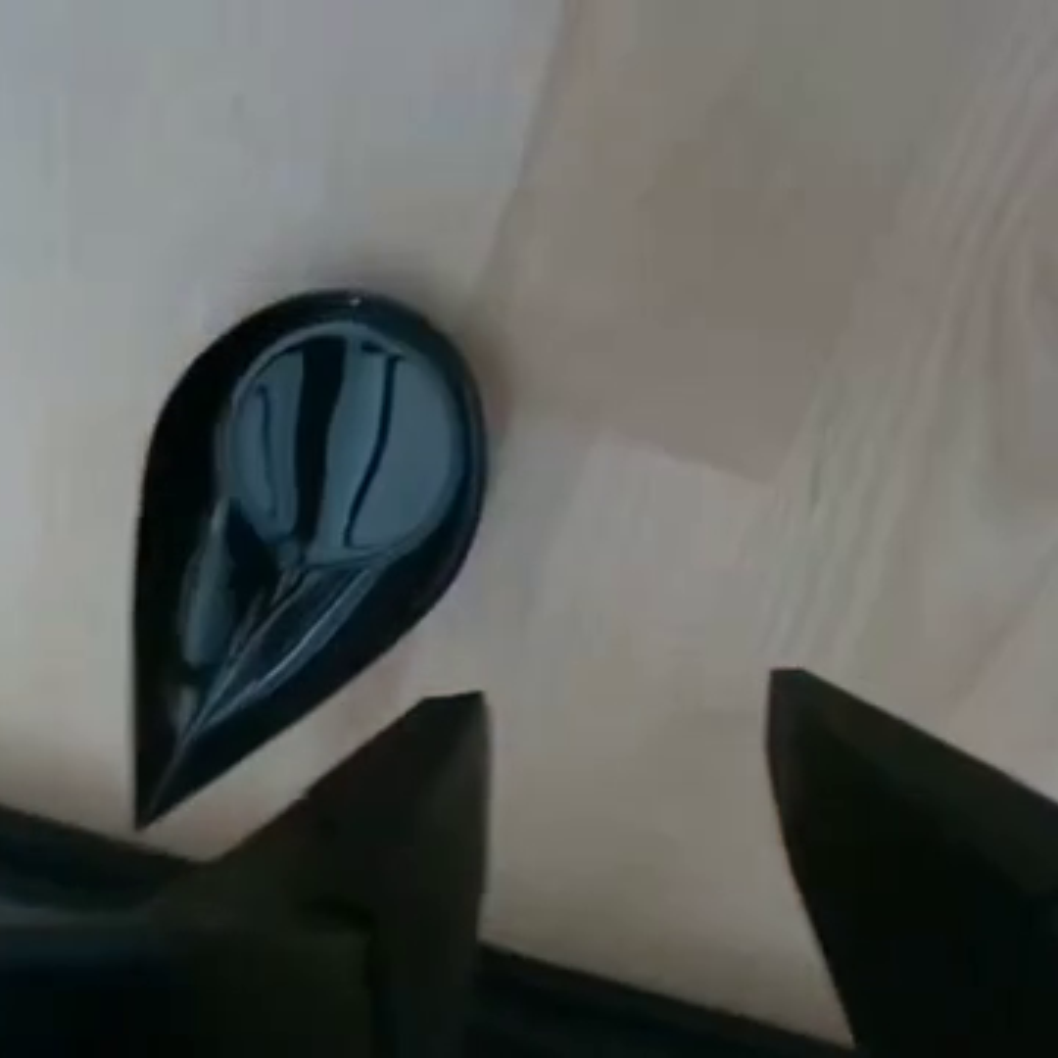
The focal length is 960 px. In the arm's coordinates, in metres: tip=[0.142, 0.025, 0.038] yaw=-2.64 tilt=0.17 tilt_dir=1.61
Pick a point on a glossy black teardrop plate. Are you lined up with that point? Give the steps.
Glossy black teardrop plate: at (318, 439)
Where the gripper would land: (618, 497)
Error right in the picture: about -0.045 m
Error up in the picture: about 0.013 m
Picture right, in the arm's axes = (cos(yaw), sin(yaw)) = (cos(-2.64), sin(-2.64)) = (-0.877, -0.481)
Picture up, in the arm's axes = (-sin(yaw), cos(yaw)) = (0.481, -0.877)
Move = error right * picture right + error up * picture up = -0.045 * (-0.877, -0.481) + 0.013 * (0.481, -0.877) = (0.046, 0.010) m
New position = tip + move = (0.142, 0.025) + (0.046, 0.010) = (0.188, 0.035) m
Distance to move = sqrt(0.046^2 + 0.010^2) = 0.047 m
Lined up (within 0.02 m)? 0.047 >= 0.02, so no
